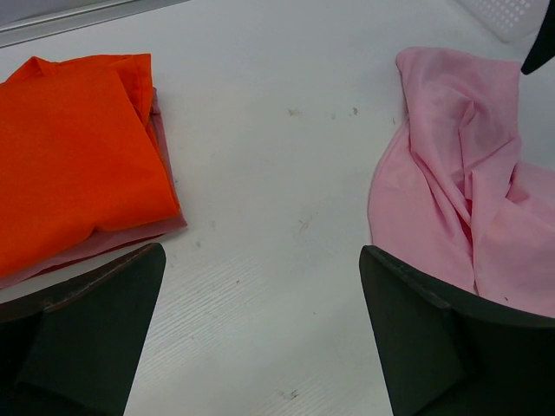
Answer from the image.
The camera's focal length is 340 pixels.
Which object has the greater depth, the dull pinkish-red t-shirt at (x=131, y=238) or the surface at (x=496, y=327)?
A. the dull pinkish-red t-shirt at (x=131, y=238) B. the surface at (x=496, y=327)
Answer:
A. the dull pinkish-red t-shirt at (x=131, y=238)
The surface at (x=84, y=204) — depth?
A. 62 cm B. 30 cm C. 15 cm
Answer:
B. 30 cm
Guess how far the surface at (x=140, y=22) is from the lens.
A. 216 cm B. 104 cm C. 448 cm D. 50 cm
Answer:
D. 50 cm
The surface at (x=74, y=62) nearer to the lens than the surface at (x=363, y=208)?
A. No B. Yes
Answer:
B. Yes
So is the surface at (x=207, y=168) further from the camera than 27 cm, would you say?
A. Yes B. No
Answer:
A. Yes
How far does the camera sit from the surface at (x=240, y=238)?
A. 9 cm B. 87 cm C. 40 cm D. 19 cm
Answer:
C. 40 cm
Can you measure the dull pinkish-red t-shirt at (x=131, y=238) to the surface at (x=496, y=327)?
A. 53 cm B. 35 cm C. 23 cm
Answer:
B. 35 cm
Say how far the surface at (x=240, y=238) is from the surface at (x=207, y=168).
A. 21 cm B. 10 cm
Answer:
B. 10 cm
